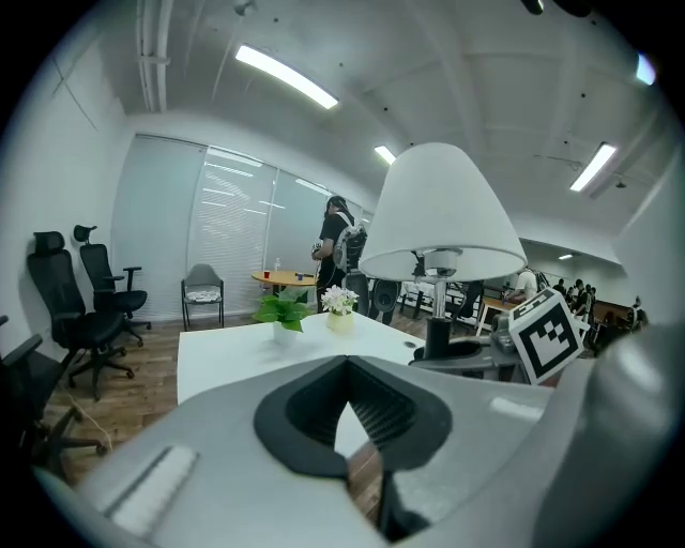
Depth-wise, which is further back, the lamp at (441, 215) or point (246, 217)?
point (246, 217)

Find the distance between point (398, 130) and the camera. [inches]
85.2

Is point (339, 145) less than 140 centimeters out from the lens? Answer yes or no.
no

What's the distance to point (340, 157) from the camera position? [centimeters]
279.7

